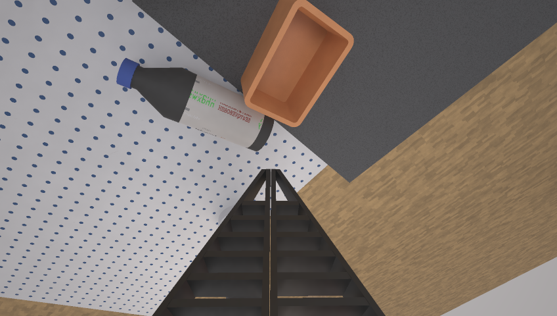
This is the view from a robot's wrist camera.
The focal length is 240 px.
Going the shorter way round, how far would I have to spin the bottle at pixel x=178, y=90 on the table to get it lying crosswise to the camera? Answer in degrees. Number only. 31
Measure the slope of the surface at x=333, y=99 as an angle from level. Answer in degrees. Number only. 0
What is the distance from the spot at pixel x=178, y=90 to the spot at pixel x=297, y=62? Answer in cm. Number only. 15.8
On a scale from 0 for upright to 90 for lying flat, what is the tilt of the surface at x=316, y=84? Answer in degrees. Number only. 0
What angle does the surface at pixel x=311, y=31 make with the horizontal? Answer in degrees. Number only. 0
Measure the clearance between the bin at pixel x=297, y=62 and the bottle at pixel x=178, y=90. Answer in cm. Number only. 0.4
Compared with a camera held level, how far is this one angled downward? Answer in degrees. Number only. 52
